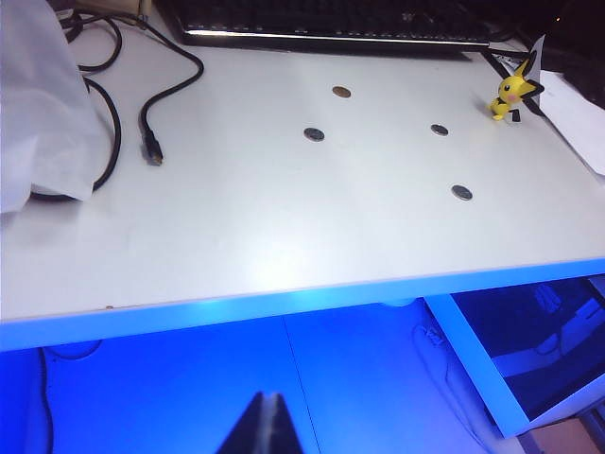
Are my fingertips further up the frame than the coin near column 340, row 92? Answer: No.
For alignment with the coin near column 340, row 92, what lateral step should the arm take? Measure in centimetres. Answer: 3.7 centimetres right to line up with the coin near column 340, row 92.
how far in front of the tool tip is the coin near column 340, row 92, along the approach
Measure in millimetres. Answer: Around 406 millimetres to go.
